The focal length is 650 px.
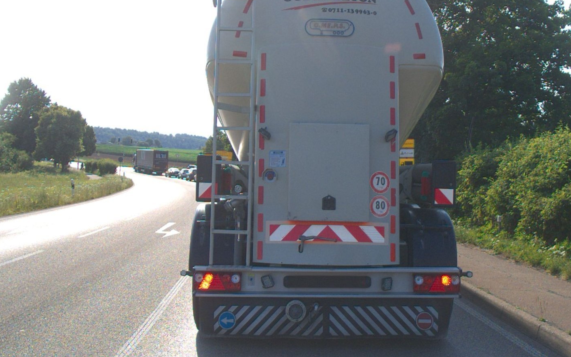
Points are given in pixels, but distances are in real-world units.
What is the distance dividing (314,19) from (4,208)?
20.2 m

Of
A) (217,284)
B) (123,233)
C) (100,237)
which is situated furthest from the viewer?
(123,233)

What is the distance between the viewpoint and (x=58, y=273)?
10.1m

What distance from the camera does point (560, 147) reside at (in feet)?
45.5

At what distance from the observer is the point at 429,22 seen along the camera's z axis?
20.7 feet

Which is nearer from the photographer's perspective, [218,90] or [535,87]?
[218,90]

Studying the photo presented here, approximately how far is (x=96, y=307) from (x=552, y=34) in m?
24.9

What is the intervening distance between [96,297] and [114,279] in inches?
60.6

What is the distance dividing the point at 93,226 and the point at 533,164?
11.9 m

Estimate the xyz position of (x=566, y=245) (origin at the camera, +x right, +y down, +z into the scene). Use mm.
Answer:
(4887, 1118, 11255)

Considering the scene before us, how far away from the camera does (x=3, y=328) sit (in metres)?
6.52

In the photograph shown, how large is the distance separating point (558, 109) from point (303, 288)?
73.0ft

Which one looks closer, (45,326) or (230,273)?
(230,273)

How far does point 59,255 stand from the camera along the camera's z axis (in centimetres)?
1225

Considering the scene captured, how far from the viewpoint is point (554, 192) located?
1286 centimetres

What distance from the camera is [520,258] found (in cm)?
1186

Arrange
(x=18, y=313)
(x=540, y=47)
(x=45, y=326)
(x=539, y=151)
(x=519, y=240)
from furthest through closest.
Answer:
(x=540, y=47)
(x=539, y=151)
(x=519, y=240)
(x=18, y=313)
(x=45, y=326)

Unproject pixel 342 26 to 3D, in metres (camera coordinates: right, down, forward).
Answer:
(0.54, -1.35, 6.10)

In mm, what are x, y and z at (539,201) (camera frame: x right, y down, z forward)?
(4910, 429, 12533)

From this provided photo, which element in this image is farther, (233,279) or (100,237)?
(100,237)

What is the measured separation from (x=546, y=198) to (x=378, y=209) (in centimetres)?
773

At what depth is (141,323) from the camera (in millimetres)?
6786

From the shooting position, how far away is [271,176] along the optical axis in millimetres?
5981
